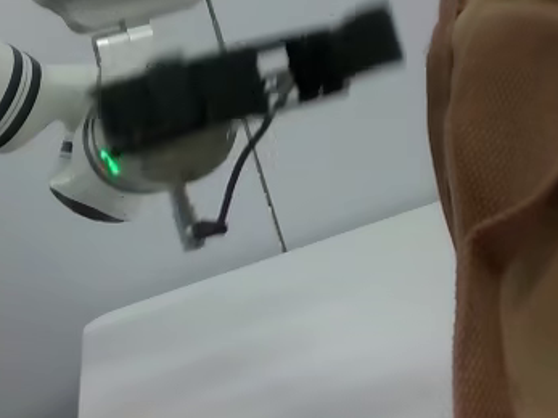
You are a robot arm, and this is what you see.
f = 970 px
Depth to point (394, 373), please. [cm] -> Its depth is about 56.8cm.
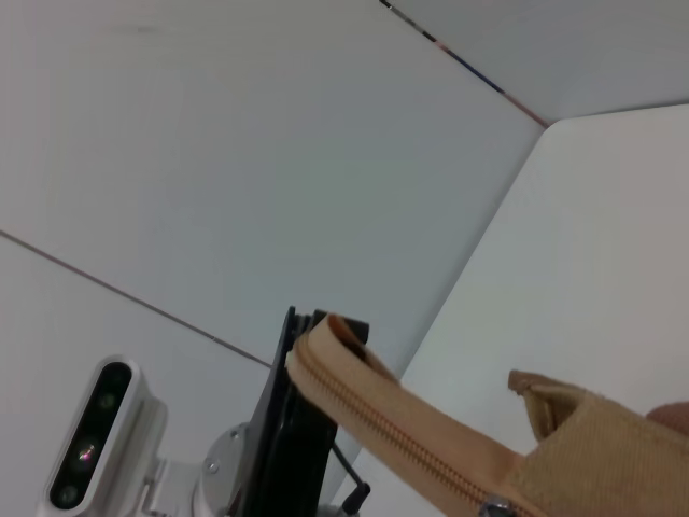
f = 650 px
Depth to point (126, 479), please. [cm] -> Its depth is about 27.0cm.
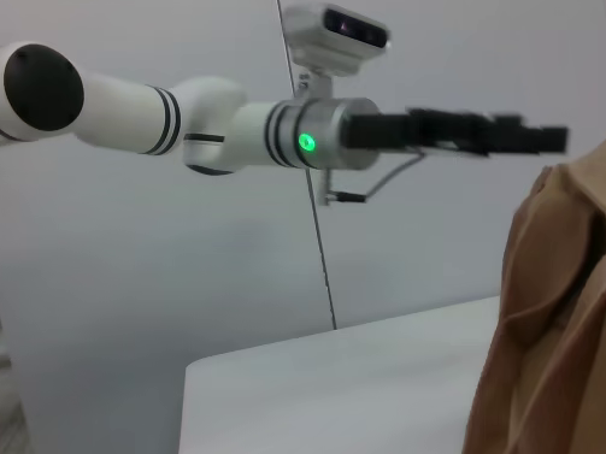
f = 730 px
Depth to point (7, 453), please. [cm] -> Its depth is about 273.4cm.
